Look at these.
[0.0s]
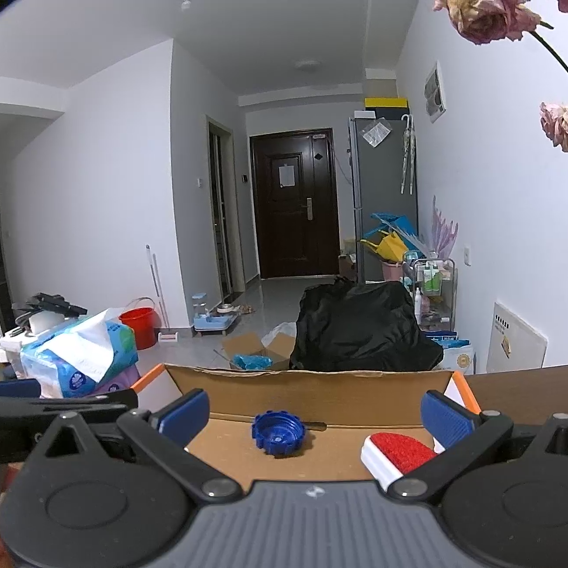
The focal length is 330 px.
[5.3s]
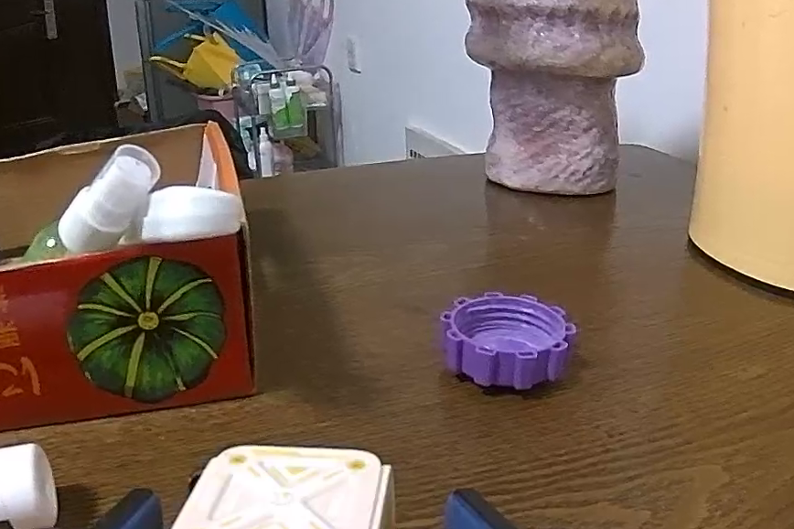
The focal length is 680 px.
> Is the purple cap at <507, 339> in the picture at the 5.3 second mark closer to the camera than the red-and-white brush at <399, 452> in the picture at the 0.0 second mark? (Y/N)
N
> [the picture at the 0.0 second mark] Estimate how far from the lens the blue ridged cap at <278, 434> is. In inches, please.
11.9
